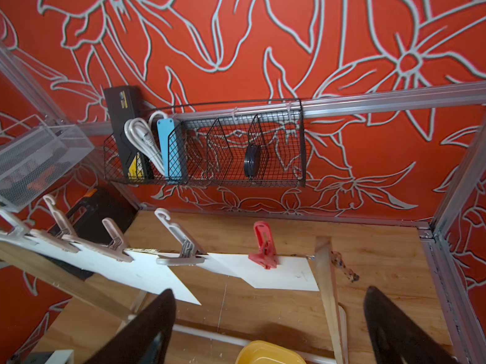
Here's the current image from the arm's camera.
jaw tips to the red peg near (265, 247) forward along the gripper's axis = 0.07 m
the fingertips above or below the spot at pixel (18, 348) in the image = above
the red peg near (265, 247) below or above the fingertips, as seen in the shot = above
